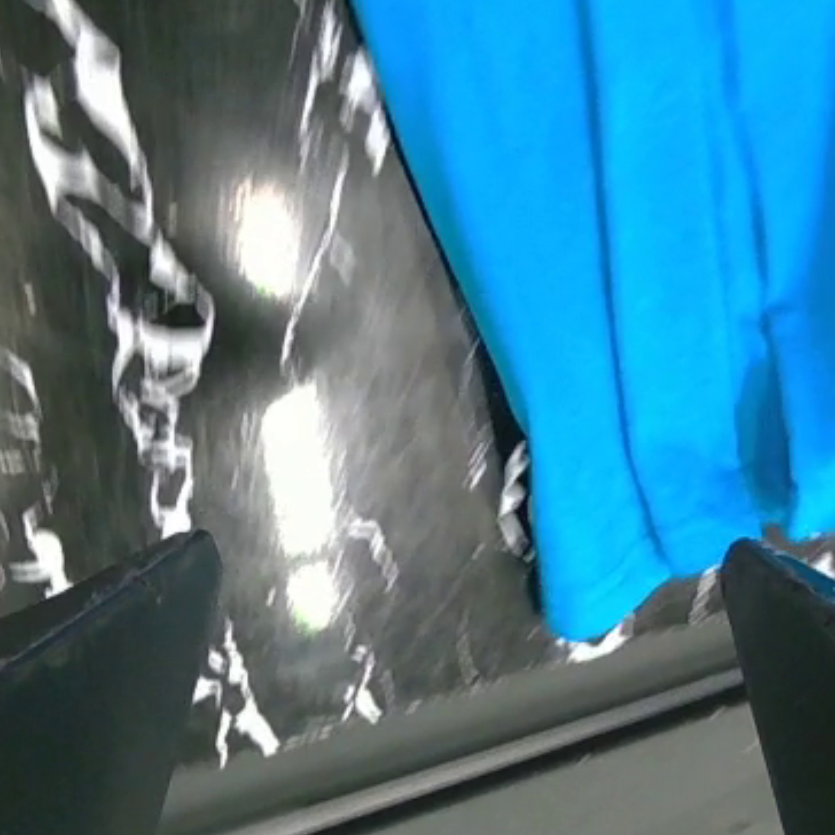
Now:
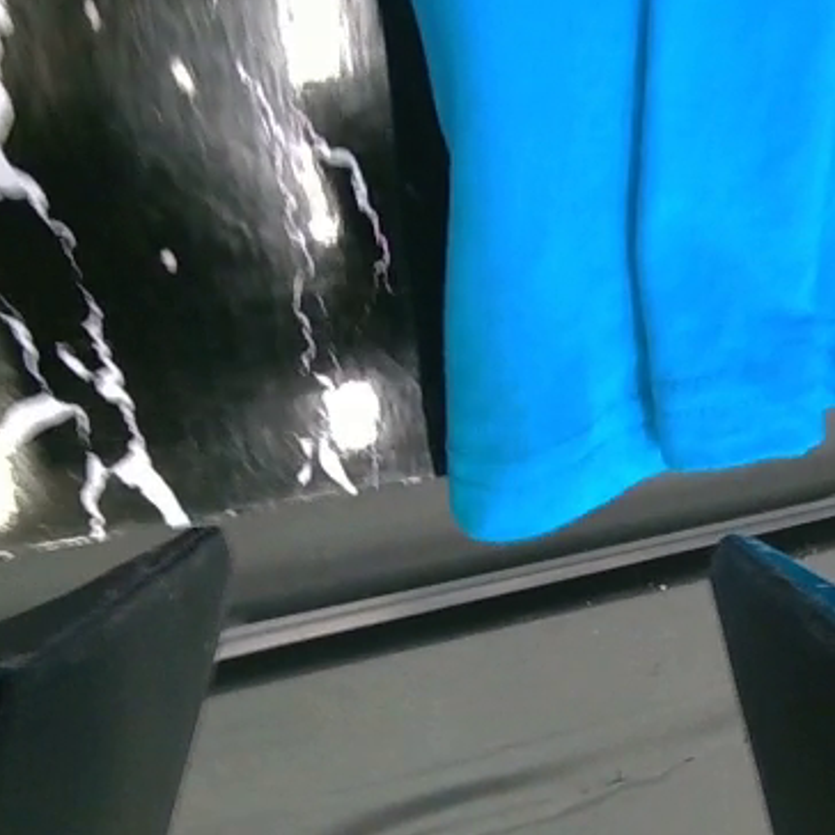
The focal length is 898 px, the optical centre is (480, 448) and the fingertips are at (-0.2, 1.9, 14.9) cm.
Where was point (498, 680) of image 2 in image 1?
[480, 834]
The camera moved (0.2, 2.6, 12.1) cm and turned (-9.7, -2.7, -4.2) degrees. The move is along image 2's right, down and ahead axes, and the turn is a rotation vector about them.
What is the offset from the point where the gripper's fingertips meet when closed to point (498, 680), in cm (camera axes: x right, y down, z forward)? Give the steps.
Match in image 1: (480, 834)
Lens distortion: small, but there's too little parallax to triangulate reliably
Estimated depth: about 22.0 cm
Right of the camera = (x - centre x) * depth / focal length = (498 - 480) * 22.0 / 898 = 0.4 cm
Down from the camera = (y - centre y) * depth / focal length = (680 - 448) * 22.0 / 898 = 5.7 cm
Offset = (right, down, depth) - fingertips = (0.4, 5.7, 22.0) - (-0.2, 1.9, 14.9) = (0.6, 3.8, 7.1) cm
If I closed now, would that point be between the fingertips? no
